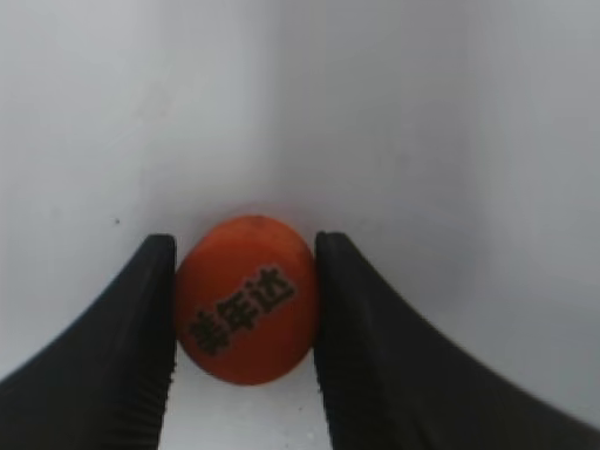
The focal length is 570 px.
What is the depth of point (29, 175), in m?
0.13
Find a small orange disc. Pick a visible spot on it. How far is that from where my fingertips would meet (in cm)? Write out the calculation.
Where the fingertips would meet: at (247, 279), depth ≈ 12.1 cm
Small orange disc: at (246, 288), depth ≈ 10.5 cm
Ahead = object depth - fingertip depth = 10.5 - 12.1 = -1.6 cm
Right of the fingertips ≈ 0.0 cm
Down from the fingertips ≈ -0.2 cm
Distance = √(ahead² + right² + down²) = √((-1.6)² + 0.0² + (-0.2)²) = 1.6 cm
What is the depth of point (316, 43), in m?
0.13
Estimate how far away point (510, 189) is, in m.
0.12
